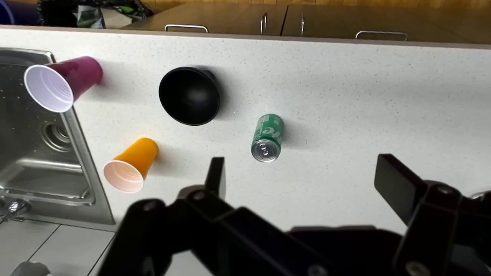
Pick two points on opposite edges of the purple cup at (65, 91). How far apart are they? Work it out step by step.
Physical size ~ 8.7 cm
Opposite edges: (60, 62), (69, 109)
Size in the image = sqrt((69 - 60)**2 + (109 - 62)**2) = 48 px
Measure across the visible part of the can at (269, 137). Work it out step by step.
Physical size ~ 5.4 cm
Opposite edges: (254, 135), (282, 140)
Size in the image = sqrt((282 - 254)**2 + (140 - 135)**2) = 28 px
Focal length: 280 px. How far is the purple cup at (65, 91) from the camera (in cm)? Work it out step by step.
Distance = focal length * physical size / size in the image = 280 * 8.7 / 48 = 50.8 cm
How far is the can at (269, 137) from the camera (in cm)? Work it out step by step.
Distance = focal length * physical size / size in the image = 280 * 5.4 / 28 = 54.0 cm
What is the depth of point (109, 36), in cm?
56.4
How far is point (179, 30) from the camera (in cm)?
65.3
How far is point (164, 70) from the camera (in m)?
0.585
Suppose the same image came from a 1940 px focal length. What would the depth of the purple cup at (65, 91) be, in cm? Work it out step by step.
Distance = focal length * physical size / size in the image = 1940 * 8.7 / 48 = 351.6 cm
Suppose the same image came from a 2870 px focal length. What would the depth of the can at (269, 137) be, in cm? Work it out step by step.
Distance = focal length * physical size / size in the image = 2870 * 5.4 / 28 = 553.5 cm
